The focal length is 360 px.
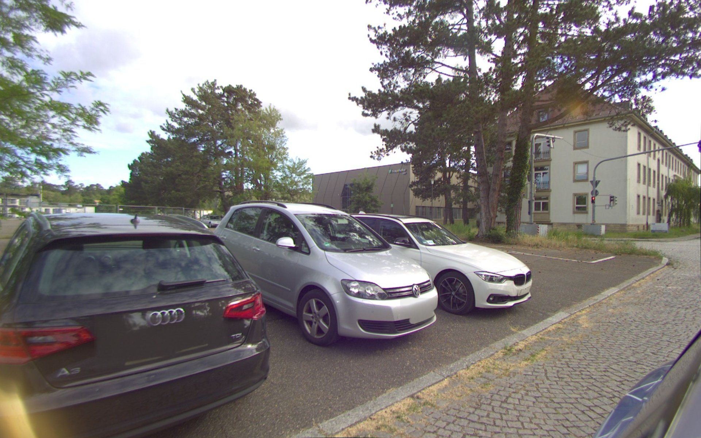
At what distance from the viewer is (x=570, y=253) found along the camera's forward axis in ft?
46.8

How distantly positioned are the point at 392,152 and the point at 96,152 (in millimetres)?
13441

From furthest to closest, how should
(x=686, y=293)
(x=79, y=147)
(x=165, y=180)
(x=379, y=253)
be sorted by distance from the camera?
(x=165, y=180), (x=79, y=147), (x=686, y=293), (x=379, y=253)

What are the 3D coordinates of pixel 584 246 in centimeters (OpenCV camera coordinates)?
(1051, 136, 1596)

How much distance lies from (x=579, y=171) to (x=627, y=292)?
39.0m

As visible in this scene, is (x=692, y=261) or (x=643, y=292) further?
(x=692, y=261)

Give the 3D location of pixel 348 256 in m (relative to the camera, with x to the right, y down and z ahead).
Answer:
(0.03, 0.48, 4.30)

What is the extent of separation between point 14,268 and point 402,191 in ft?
191

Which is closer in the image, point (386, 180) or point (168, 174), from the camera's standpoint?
point (168, 174)

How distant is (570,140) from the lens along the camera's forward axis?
4117 cm

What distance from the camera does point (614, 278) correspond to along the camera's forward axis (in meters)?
9.08

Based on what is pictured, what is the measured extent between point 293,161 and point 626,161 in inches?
1401

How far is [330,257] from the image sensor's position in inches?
168

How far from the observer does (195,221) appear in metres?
3.15

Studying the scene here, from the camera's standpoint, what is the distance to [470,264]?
5.60 m

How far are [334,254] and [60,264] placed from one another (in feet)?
8.84

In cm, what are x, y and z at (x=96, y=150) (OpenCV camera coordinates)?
(-792, -196, 1150)

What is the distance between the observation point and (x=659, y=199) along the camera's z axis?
46917 mm

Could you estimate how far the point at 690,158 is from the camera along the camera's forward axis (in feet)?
209

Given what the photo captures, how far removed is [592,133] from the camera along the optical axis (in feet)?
130

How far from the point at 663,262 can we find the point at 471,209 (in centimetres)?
3038

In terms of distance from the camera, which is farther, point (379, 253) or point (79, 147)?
point (79, 147)

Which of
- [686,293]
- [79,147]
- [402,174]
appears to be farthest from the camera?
[402,174]
